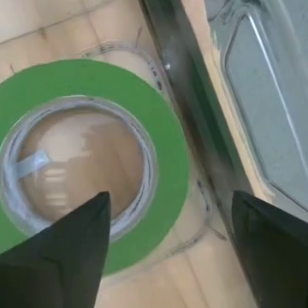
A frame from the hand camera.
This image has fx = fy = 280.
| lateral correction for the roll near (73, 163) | Left. |
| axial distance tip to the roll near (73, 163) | 69 mm. |
